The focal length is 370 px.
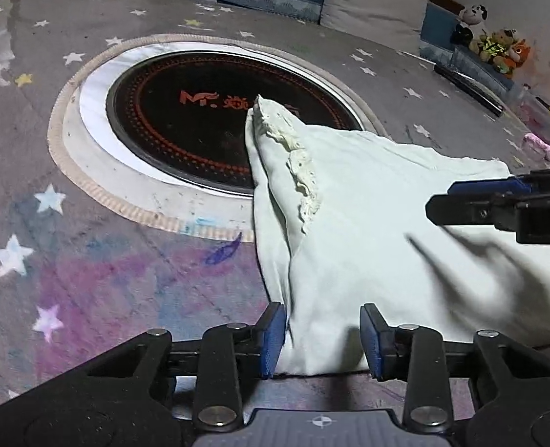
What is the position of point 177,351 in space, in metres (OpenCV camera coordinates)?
(-0.028, 0.036, 0.096)

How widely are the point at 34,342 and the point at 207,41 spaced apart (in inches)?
15.19

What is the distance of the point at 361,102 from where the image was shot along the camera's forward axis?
396mm

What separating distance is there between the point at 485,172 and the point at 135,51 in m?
0.40

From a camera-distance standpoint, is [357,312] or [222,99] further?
[222,99]

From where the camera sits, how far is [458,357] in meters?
0.09

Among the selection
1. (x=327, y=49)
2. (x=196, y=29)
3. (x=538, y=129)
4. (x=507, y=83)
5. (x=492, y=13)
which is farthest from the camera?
(x=492, y=13)

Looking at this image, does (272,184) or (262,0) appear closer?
(272,184)

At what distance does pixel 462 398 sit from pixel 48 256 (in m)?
0.24

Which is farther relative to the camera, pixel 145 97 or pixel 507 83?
pixel 507 83

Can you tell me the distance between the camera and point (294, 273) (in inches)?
7.25

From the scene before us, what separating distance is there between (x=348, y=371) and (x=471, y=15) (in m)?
2.50

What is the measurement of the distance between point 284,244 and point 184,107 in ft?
0.55

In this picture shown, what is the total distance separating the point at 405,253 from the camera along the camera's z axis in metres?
0.20

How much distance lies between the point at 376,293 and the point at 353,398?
5.6 cm

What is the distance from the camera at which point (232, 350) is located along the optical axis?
9.1cm

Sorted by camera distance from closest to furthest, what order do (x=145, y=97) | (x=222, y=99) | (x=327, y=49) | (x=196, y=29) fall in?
1. (x=145, y=97)
2. (x=222, y=99)
3. (x=196, y=29)
4. (x=327, y=49)

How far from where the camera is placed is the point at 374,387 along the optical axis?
0.16m

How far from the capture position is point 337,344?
165 millimetres

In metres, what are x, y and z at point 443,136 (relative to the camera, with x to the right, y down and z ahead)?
(0.204, -0.109, 0.405)

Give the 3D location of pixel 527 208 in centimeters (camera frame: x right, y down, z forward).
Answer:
(12.2, -0.7, 14.6)

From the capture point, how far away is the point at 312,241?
0.639 feet

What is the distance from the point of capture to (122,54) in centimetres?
33.2
